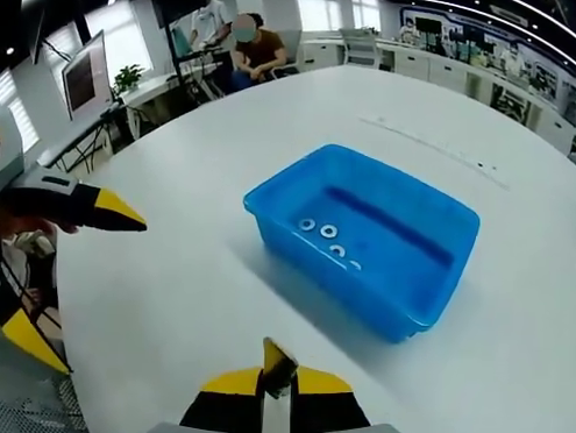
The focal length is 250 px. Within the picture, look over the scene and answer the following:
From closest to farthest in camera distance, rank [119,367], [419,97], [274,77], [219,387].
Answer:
[219,387] → [119,367] → [419,97] → [274,77]

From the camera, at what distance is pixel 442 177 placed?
285mm

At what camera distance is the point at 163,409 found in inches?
4.94

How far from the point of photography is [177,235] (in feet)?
0.842

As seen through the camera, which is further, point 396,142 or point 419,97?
point 419,97

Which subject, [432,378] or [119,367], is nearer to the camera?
[432,378]

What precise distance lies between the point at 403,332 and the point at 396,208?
122mm

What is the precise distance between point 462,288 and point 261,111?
1.616ft

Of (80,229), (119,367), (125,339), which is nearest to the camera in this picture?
(119,367)

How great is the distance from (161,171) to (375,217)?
0.339 m

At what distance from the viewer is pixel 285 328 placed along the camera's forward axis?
0.172m

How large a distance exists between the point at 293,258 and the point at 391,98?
52.6cm

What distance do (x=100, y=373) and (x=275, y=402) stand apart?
167 millimetres

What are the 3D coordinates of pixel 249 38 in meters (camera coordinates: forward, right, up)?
(1.577, -0.279, 1.434)

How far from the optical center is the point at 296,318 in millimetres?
177

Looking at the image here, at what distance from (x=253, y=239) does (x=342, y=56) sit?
2.682 m

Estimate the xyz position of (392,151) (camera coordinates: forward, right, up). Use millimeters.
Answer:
(334, 155, 98)

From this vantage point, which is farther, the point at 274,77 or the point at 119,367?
the point at 274,77

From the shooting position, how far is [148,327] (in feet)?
0.585

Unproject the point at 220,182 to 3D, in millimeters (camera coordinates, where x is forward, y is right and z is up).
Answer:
(320, -90, 47)

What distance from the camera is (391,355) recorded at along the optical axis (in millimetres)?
146

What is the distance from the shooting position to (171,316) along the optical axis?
186mm

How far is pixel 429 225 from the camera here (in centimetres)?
19.9
